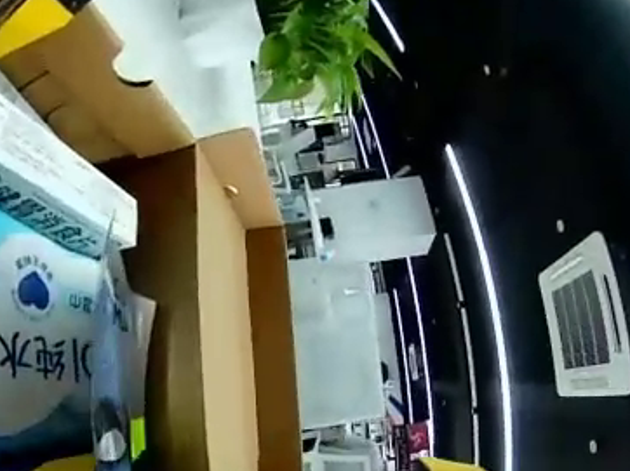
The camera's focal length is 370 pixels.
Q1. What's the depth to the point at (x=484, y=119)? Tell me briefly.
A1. Roughly 331 cm.

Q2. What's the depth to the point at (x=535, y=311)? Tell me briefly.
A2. Roughly 282 cm.

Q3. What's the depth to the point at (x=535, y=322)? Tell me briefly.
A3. Roughly 281 cm.

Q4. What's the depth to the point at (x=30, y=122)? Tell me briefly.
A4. Roughly 11 cm.

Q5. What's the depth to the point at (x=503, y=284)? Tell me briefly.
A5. Roughly 332 cm.

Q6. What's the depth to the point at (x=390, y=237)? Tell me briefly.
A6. Roughly 496 cm.

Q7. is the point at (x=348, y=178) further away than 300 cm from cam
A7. Yes

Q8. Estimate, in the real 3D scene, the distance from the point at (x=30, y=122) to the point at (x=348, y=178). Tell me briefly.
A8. Best guess: 531 cm.

